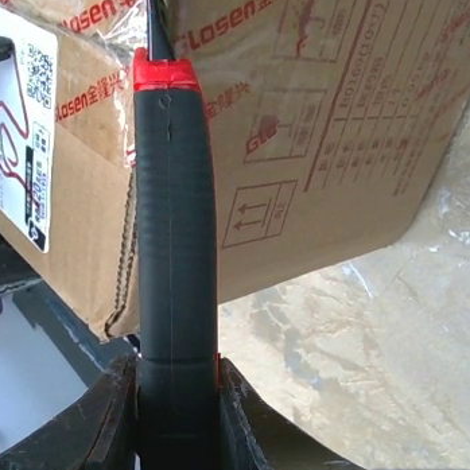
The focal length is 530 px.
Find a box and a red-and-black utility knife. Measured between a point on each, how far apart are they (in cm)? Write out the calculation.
Box: at (338, 80), depth ≈ 16.8 cm
Red-and-black utility knife: at (177, 229), depth ≈ 10.8 cm
Gap across the image ≈ 7.6 cm
Depth gap = 16.8 - 10.8 = 6.0 cm
Total distance = sqrt(gap across the image^2 + depth gap^2) = sqrt(7.6^2 + 6.0^2) = 9.7 cm
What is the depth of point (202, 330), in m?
0.112
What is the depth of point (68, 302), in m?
0.191
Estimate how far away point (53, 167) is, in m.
0.173
